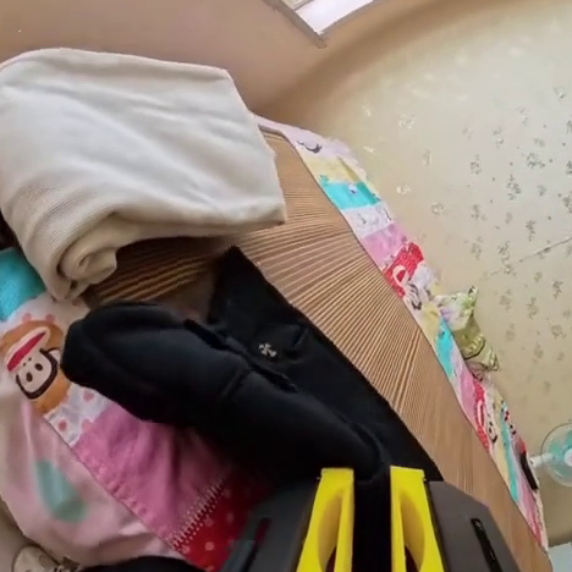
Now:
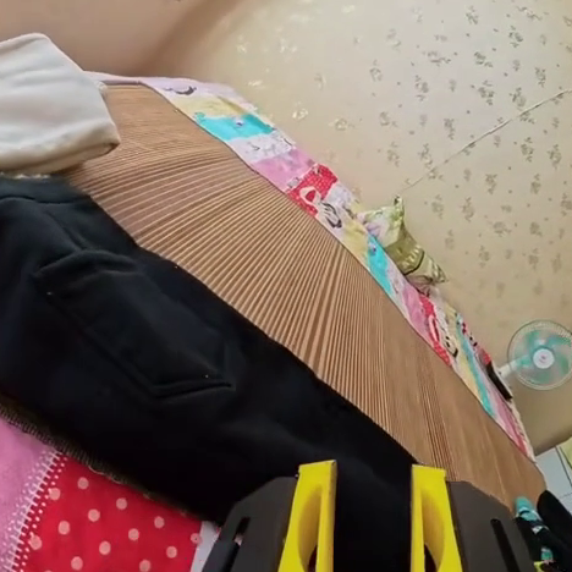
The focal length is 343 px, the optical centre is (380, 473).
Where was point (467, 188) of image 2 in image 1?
[535, 289]
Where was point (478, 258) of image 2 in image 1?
[532, 355]
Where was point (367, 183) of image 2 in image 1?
[448, 268]
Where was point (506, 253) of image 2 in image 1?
[558, 355]
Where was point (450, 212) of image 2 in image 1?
[516, 307]
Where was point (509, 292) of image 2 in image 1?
[554, 390]
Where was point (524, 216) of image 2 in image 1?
out of view
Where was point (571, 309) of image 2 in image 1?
out of view
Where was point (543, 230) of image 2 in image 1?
out of view
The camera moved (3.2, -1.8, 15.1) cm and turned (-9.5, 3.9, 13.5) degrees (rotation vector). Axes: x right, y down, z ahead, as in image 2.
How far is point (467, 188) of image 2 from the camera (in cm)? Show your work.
Same point in image 1: (535, 289)
Lens distortion: too large to triangulate
Depth ≈ 131.9 cm
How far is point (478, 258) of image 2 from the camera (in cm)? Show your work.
Same point in image 1: (532, 355)
Lens distortion: too large to triangulate
Depth ≈ 160.1 cm
